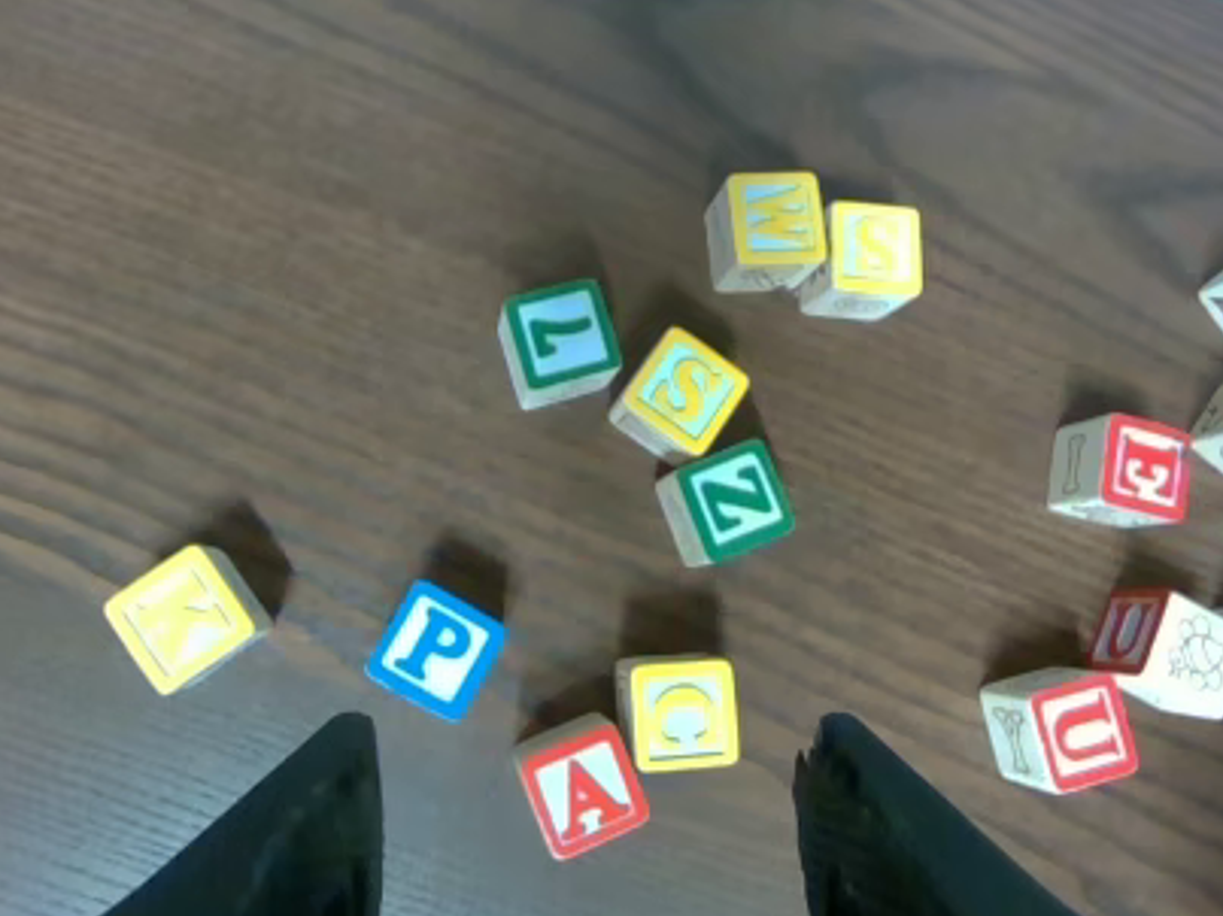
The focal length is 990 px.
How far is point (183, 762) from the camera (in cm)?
28.9
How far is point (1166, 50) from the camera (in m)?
0.382
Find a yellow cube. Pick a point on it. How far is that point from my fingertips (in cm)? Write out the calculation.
Where the fingertips would meet: pixel (574, 771), depth ≈ 9.5 cm
Yellow cube: pixel (675, 690), depth ≈ 28.2 cm
Ahead = object depth − fingertip depth = 28.2 − 9.5 = 18.7 cm
Right of the fingertips ≈ 2.7 cm
Down from the fingertips ≈ 4.3 cm
Total distance = √(ahead² + right² + down²) = √(18.7² + 2.7² + 4.3²) = 19.4 cm
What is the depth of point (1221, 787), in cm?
33.1
